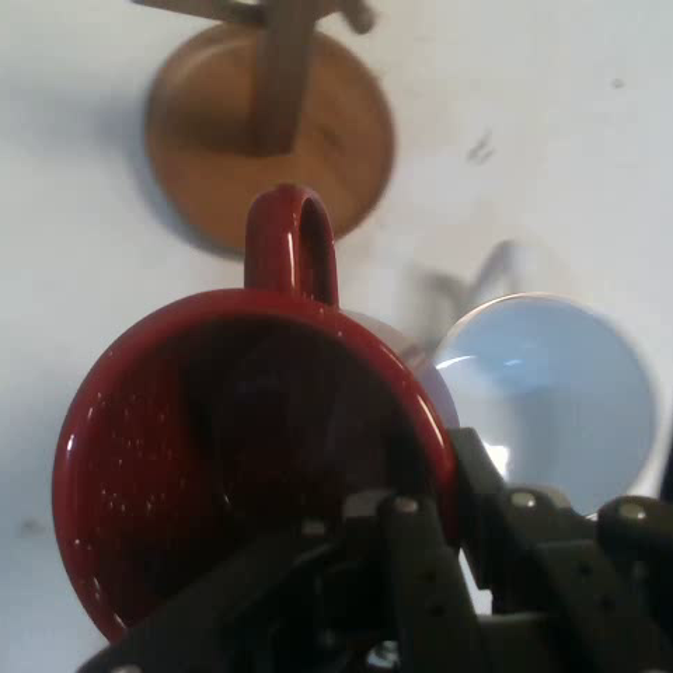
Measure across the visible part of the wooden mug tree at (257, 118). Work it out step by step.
Actual size ≈ 14.5 cm
Edges: (147, 128), (387, 108)
Apparent size = sqrt((387 - 147)^2 + (128 - 108)^2) = 241 px
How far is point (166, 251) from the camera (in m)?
0.487
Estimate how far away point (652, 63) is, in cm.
54.8
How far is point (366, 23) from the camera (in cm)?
27.9
